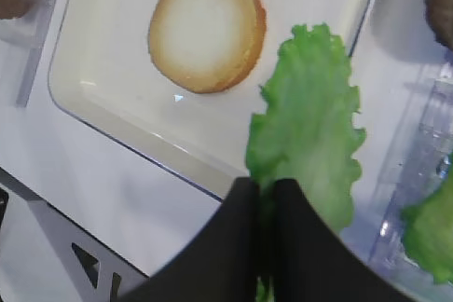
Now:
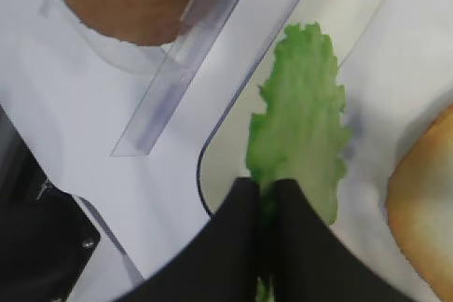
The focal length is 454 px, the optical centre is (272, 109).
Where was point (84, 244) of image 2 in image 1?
out of view
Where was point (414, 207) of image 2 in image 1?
[157, 45]
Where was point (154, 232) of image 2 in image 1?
[37, 158]
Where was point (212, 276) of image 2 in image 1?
on the gripper
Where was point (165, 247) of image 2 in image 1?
[46, 163]
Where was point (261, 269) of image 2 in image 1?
on the gripper
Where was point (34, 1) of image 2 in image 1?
out of view
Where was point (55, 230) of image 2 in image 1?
out of view
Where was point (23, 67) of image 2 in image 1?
out of view
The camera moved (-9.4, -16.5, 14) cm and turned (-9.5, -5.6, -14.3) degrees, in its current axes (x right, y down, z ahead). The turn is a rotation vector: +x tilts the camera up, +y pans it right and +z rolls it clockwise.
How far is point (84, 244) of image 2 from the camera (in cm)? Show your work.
Same point in image 1: out of view, so can't triangulate
Depth ≈ 38.2 cm
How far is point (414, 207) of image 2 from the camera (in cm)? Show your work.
Same point in image 1: (157, 45)
Lens distortion: small
Corrected for the turn = (157, 45) rotated by (9.5, 5.6, 14.3) degrees = (228, -54)
Parallax in y = -54 − 207 = -261 px
Pixels from centre = -54 − 109 = -163 px
Depth = (focal length × move down − pixels from centre × move ahead) ÷ parallax = (454 × (-16.5) − (-163) × 14) ÷ (-261) = (-7491 − (-2282)) ÷ (-261) = -5209 ÷ (-261) = 20.0 cm
